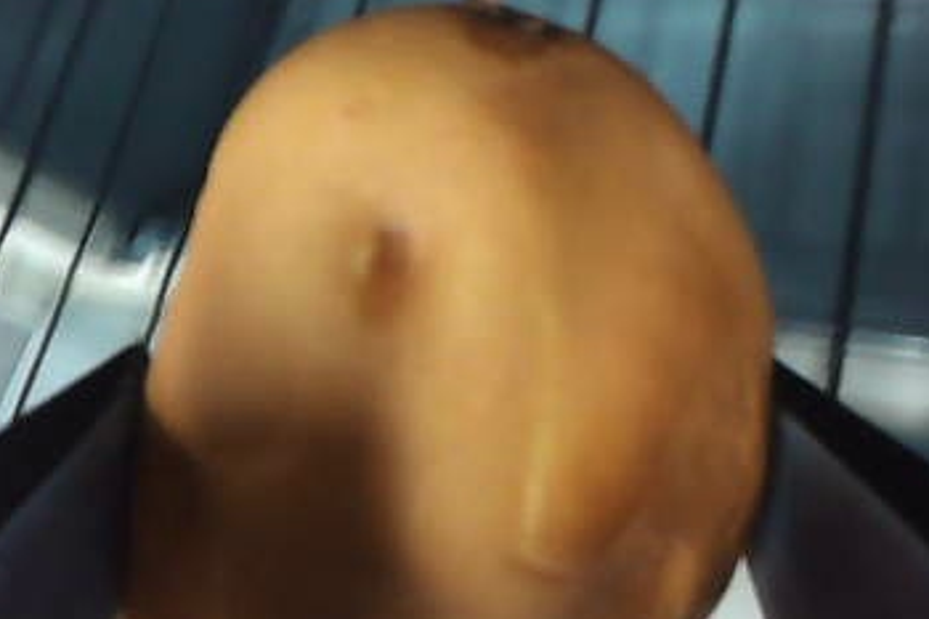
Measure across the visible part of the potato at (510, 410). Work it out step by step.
True size ≈ 5.5 cm
Endpoints: (147, 375), (765, 436)
Apparent size = √((765 − 147)² + (436 − 375)²) = 621 px
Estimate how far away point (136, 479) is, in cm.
11.2
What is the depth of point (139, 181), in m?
0.26
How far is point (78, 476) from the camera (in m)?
0.10
